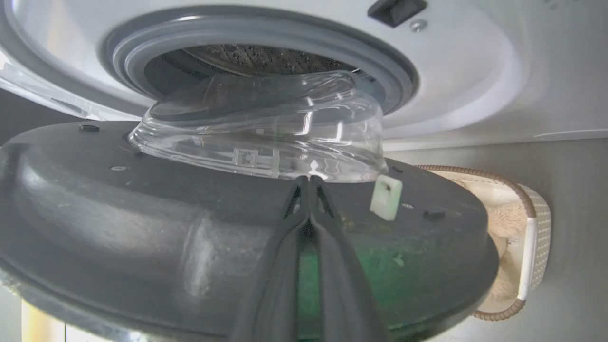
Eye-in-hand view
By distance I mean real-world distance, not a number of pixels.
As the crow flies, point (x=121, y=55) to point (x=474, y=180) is 0.50 m.
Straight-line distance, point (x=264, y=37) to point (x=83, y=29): 0.13 m.
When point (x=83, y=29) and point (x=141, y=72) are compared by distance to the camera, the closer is point (x=83, y=29).
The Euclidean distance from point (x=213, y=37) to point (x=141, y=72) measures 0.11 m.
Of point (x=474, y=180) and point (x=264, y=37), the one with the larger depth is point (x=474, y=180).
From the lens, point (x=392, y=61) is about 0.16 m away.
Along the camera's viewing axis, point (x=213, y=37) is 0.15 m out.
